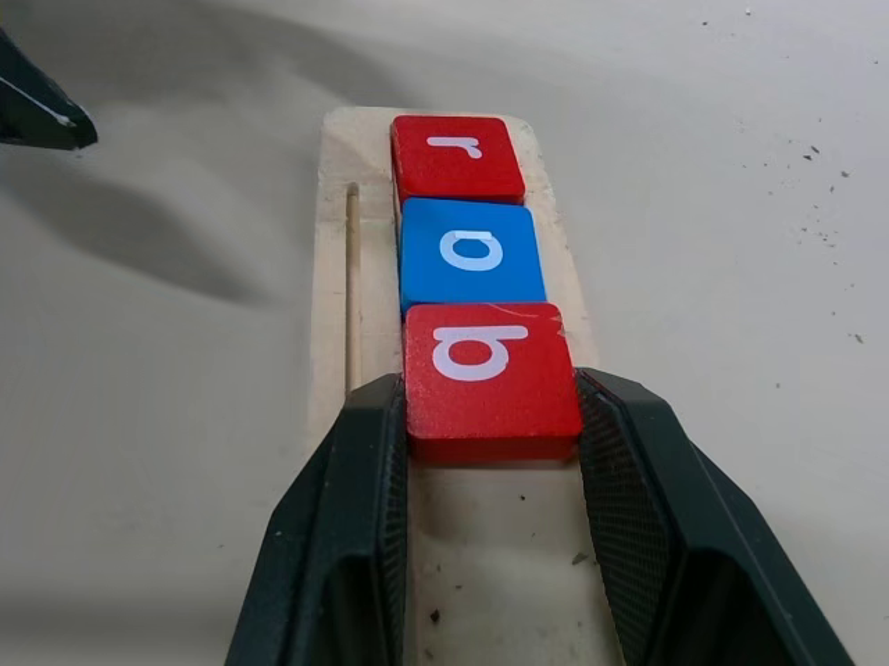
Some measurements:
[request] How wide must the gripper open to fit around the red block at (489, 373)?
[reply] Roughly 2.8 cm
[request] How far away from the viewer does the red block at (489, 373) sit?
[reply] Roughly 9.4 cm
